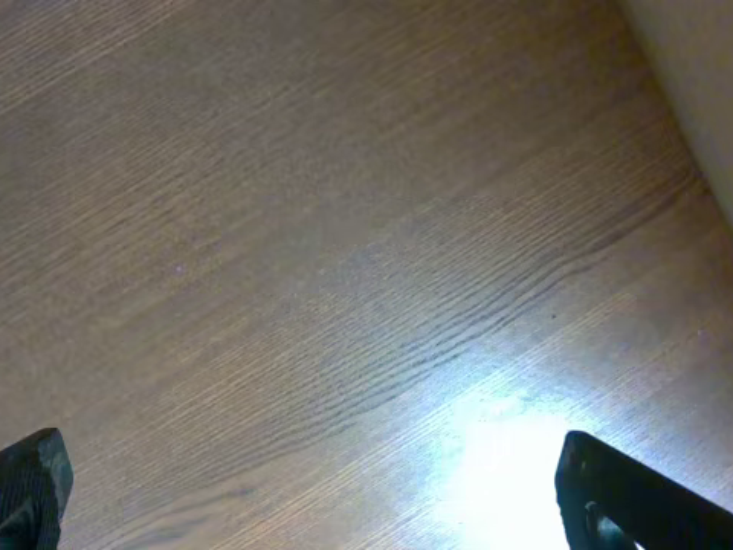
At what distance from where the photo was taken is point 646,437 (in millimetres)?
367

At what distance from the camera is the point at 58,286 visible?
278 mm

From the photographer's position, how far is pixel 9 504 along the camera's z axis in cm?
7.1

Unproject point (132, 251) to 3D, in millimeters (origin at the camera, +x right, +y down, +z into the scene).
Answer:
(-142, -14, 286)

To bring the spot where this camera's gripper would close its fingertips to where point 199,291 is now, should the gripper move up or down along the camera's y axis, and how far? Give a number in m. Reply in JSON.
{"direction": "up", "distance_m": 0.025}

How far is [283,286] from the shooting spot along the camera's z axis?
30.7cm

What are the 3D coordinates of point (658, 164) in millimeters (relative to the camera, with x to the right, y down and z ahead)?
(198, -76, 358)

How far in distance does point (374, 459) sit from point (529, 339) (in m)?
0.129

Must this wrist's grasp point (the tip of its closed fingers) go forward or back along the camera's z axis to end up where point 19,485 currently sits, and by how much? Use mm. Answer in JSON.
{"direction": "back", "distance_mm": 21}

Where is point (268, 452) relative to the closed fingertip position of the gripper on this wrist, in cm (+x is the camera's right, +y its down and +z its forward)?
(-5.3, 7.9, 21.6)

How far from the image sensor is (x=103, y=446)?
0.945 ft

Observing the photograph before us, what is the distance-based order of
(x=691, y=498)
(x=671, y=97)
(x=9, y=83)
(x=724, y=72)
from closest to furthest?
(x=691, y=498) < (x=9, y=83) < (x=724, y=72) < (x=671, y=97)

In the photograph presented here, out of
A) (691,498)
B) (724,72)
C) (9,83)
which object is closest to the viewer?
(691,498)

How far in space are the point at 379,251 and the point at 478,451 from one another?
15.0 cm

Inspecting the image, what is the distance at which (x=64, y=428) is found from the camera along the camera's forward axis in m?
0.283

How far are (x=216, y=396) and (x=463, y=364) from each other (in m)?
0.161

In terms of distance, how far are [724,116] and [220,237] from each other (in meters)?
0.322

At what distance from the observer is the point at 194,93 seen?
28.9 centimetres

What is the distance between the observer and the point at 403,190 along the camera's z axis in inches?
12.60

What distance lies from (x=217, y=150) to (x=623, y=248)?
27.8cm

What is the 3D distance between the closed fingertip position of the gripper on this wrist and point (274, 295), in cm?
21.8

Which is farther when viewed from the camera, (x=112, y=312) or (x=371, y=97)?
(x=371, y=97)

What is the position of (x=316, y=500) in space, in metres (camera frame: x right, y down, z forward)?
(-0.032, 0.146, 0.318)

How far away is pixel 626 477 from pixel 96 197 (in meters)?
0.294

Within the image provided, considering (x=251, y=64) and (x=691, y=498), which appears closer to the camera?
(x=691, y=498)

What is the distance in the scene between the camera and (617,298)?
0.356m
